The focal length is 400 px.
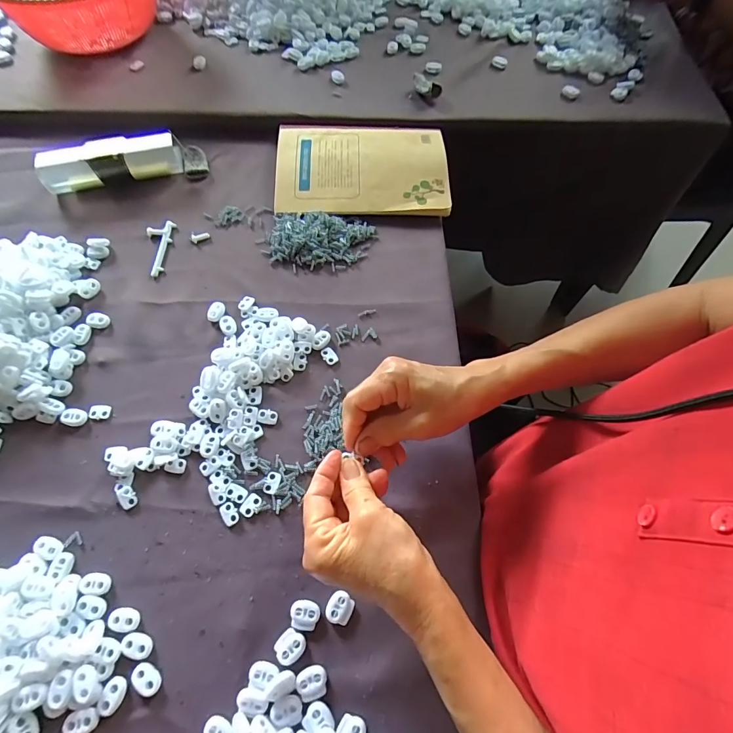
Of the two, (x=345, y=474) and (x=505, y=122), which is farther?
(x=505, y=122)

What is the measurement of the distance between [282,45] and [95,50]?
26.1 centimetres

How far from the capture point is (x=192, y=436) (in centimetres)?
35.8

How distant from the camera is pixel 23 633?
289mm

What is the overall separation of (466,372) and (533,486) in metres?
0.105

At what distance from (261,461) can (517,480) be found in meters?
0.222

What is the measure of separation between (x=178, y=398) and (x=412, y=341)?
23.8 cm

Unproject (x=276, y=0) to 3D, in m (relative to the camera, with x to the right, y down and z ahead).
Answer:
(-0.136, -0.550, 0.596)

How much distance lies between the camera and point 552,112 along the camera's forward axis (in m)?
0.544

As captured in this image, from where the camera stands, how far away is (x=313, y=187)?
479 millimetres

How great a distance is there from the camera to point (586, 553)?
0.248 metres

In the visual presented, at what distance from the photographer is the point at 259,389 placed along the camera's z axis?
0.381 meters

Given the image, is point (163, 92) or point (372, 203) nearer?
point (372, 203)

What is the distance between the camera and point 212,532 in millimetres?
330

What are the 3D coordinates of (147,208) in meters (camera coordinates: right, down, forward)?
(-0.264, -0.191, 0.477)

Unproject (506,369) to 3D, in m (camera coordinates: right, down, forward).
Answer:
(0.110, 0.002, 0.311)

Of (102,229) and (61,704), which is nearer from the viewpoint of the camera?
(61,704)

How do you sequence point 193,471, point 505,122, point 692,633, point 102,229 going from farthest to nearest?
point 505,122
point 102,229
point 193,471
point 692,633

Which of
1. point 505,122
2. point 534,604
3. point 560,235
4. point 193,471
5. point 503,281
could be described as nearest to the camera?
point 534,604

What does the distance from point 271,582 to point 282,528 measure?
4.1 centimetres

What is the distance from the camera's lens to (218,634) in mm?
301

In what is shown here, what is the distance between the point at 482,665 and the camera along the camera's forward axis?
225 mm

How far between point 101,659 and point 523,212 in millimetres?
742
